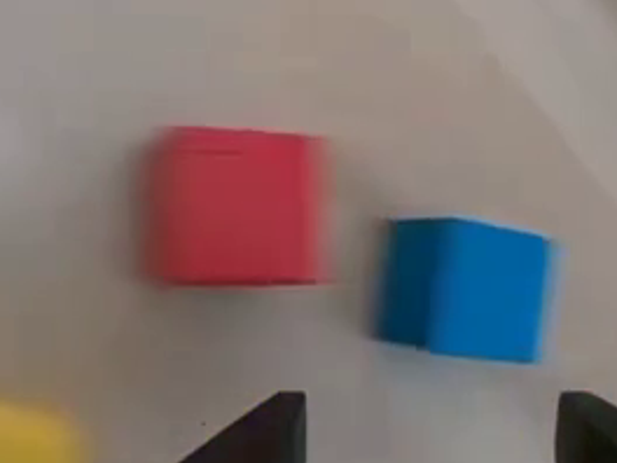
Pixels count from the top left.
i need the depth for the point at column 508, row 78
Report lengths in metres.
about 0.21 metres
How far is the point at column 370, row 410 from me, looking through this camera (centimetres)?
about 19 centimetres
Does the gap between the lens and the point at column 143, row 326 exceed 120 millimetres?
yes
